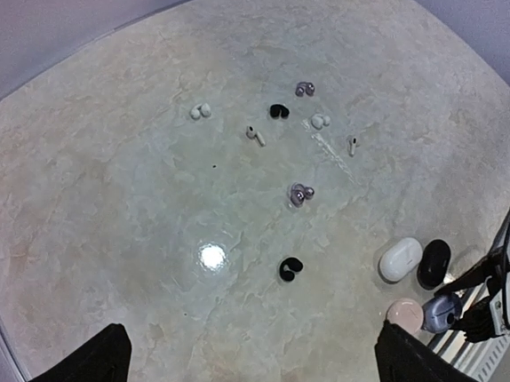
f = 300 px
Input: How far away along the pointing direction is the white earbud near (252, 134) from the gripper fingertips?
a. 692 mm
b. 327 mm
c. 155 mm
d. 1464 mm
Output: b. 327 mm
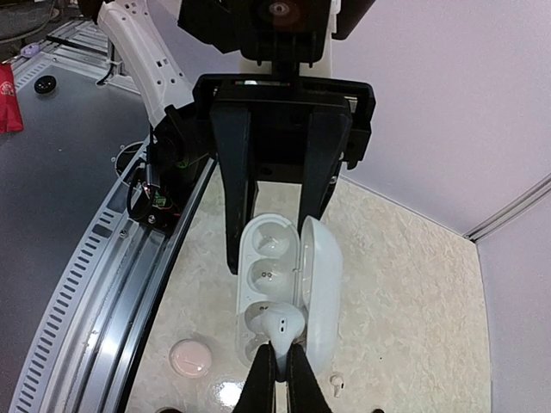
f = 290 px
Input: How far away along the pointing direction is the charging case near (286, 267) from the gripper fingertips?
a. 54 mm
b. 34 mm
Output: b. 34 mm
